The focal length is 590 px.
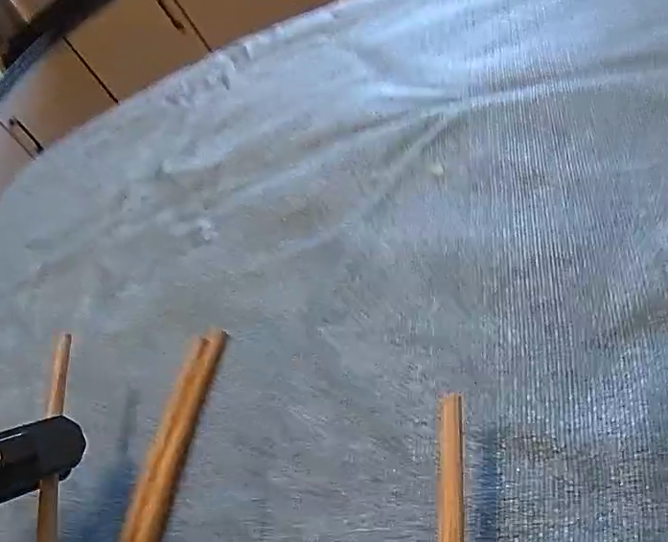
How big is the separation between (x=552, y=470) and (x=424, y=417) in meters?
0.04

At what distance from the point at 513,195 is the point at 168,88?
1.252 feet

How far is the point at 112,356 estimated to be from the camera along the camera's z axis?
262 millimetres

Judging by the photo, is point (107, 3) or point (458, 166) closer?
point (458, 166)

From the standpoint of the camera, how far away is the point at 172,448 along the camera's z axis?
199mm

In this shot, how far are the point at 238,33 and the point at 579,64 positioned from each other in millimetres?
1370

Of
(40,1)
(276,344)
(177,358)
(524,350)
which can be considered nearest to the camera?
(524,350)

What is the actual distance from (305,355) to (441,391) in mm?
54

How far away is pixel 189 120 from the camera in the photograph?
16.10 inches

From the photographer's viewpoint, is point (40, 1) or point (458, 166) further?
point (40, 1)

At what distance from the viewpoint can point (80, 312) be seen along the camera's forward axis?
307mm

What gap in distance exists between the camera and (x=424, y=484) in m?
0.15

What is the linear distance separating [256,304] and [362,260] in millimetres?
46

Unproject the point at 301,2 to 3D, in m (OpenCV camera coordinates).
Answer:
(-0.105, -0.677, 1.364)

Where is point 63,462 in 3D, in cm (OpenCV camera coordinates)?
(-9.9, 6.1, 18.6)

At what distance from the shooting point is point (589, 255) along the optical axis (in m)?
0.17

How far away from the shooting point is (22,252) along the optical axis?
430 millimetres

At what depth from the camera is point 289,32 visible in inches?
17.31

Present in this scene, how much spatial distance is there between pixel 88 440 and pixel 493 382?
17.4cm

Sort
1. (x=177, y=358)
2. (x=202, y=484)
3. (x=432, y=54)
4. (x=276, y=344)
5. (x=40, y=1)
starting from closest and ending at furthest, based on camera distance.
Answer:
1. (x=202, y=484)
2. (x=276, y=344)
3. (x=177, y=358)
4. (x=432, y=54)
5. (x=40, y=1)

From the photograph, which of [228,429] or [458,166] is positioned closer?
[228,429]

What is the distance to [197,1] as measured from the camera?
4.555 feet

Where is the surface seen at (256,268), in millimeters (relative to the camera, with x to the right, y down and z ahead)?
(-32, -2, 247)
